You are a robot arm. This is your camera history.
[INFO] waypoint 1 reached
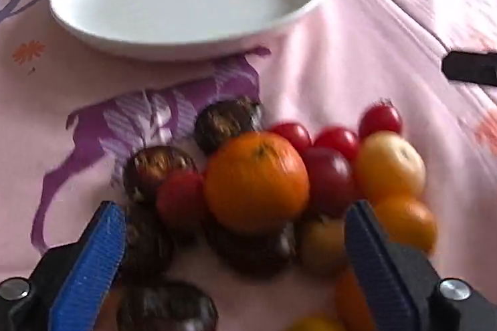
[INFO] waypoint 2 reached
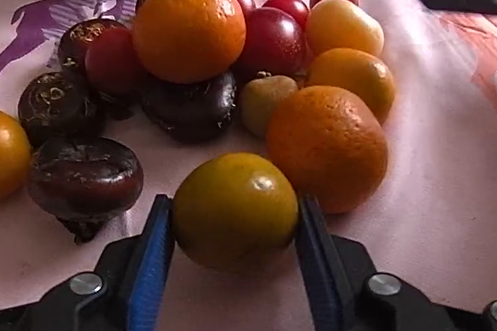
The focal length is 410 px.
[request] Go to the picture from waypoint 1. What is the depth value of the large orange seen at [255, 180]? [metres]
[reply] 0.167 meters
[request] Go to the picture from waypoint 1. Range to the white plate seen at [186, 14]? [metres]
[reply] 0.370 meters
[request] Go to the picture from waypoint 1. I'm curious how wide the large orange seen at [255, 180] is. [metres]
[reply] 0.046 meters
